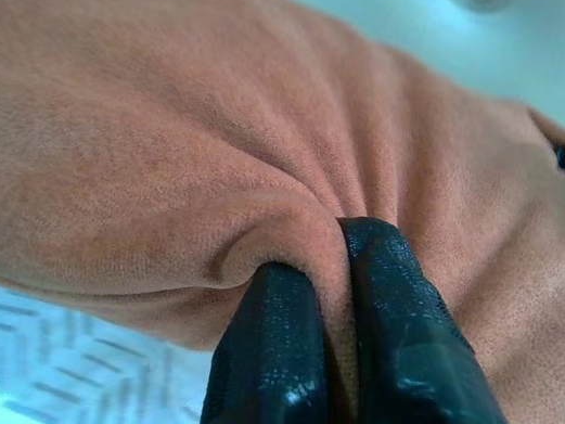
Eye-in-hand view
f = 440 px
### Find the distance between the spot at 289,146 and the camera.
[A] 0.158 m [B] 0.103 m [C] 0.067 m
[B] 0.103 m

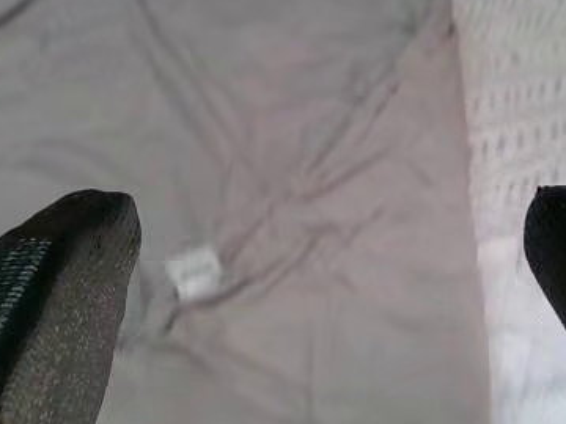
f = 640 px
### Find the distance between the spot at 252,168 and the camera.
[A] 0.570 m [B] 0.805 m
[A] 0.570 m

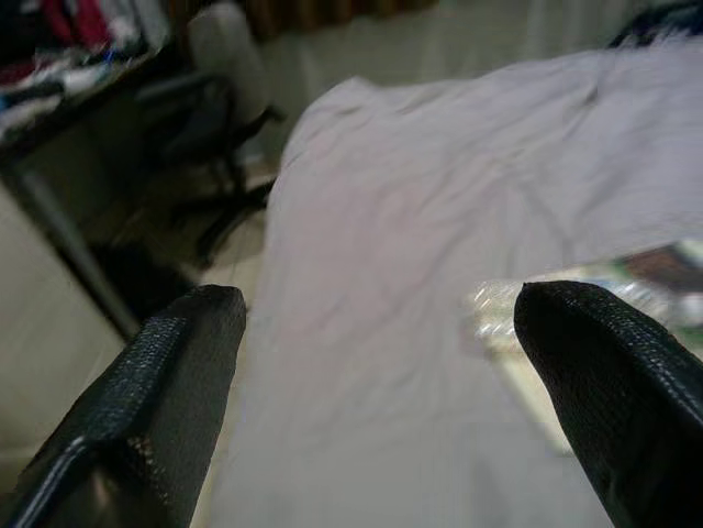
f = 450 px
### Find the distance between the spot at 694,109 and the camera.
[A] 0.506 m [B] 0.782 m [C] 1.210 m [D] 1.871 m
[B] 0.782 m

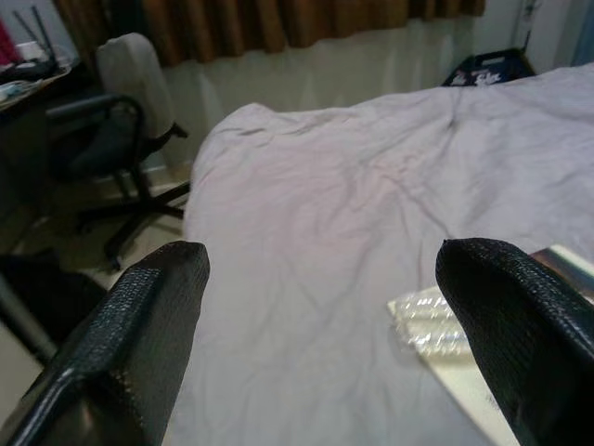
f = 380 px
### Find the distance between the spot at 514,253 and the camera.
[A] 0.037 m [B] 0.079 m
[B] 0.079 m

